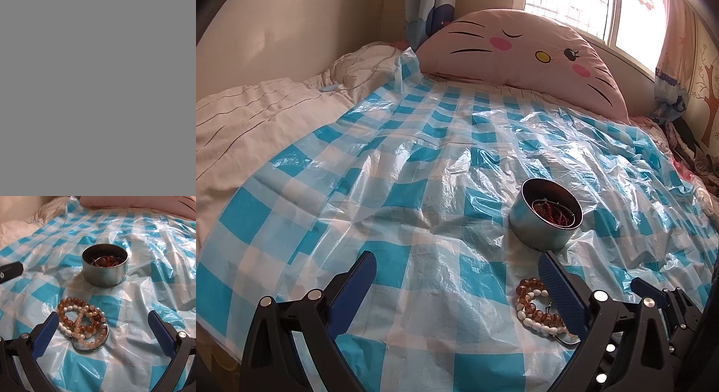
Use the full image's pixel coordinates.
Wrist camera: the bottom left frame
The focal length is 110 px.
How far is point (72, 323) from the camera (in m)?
0.151
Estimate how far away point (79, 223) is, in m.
0.532
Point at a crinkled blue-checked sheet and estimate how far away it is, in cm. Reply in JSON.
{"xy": [165, 273], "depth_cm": 21.2}
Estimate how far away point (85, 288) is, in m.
0.214
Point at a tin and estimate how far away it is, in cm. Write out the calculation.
Location: (105, 273)
Endpoints: (82, 265), (127, 265)
Apparent size = 127 - 82 = 45 px
Real size ≈ 8.8 cm
Depth = focal length × real size / apparent size = 110 × 8.8 / 45 = 21.5 cm
